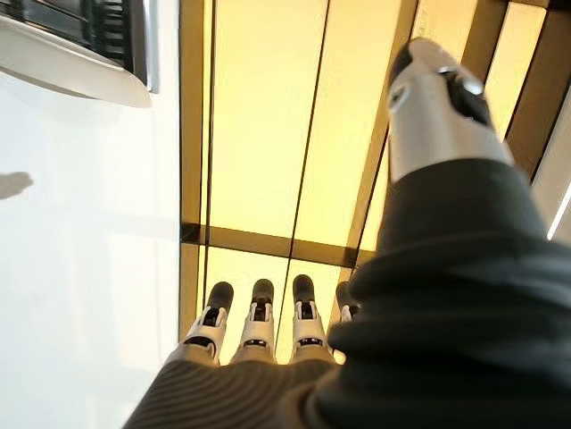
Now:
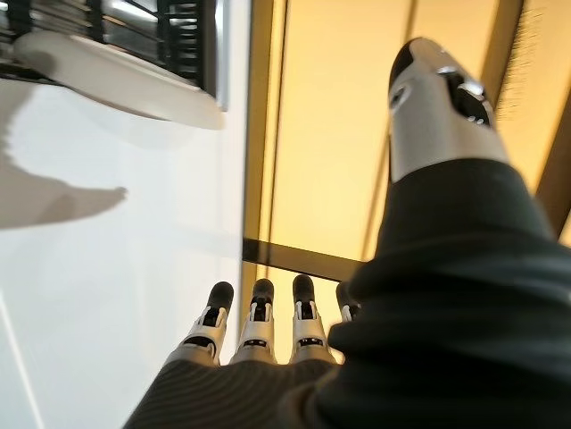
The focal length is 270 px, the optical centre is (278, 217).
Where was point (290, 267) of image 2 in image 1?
[230, 246]
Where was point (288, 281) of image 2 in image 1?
[227, 259]
